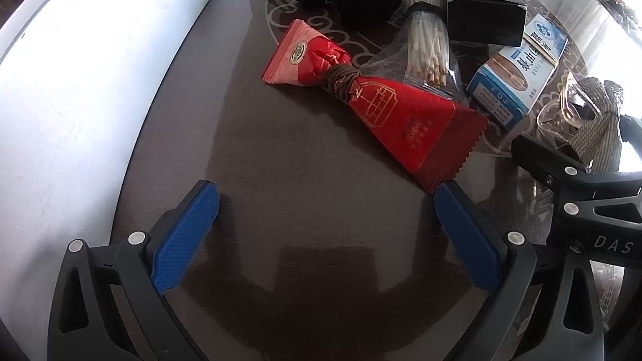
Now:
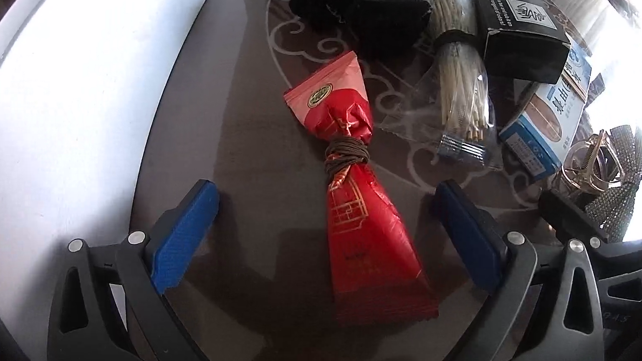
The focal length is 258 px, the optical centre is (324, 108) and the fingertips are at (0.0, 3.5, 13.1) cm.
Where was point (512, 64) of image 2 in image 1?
[475, 29]
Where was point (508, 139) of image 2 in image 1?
[474, 91]
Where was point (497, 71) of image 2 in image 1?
[462, 36]
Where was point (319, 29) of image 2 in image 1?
[309, 8]
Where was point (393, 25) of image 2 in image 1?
out of view
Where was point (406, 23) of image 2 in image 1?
out of view
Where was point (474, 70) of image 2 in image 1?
[435, 29]
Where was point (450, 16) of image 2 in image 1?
out of view
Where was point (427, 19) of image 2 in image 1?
out of view
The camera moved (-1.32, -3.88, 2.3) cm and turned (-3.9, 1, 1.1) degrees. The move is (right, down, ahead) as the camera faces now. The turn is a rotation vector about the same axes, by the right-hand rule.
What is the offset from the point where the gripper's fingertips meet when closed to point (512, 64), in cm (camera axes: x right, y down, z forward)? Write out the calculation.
Same point in image 1: (475, 29)
Lens distortion: too large to triangulate
Depth ~ 11.7 cm
Right of the camera ~ 10.7 cm
Down from the camera ~ -2.6 cm
Offset = (right, down, depth) - fingertips = (10.7, -2.6, 11.7) - (0.0, 3.5, 13.1) = (10.7, -6.1, -1.4) cm
Would the fingertips close on that exact spot? no
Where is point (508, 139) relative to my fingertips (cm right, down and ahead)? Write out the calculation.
Same point in image 1: (474, 91)
Lens distortion: too large to triangulate
Depth ~ 11.8 cm
Right of the camera ~ 10.4 cm
Down from the camera ~ 1.7 cm
Offset = (right, down, depth) - fingertips = (10.4, 1.7, 11.8) - (0.0, 3.5, 13.1) = (10.4, -1.8, -1.3) cm
Would the fingertips close on that exact spot? no
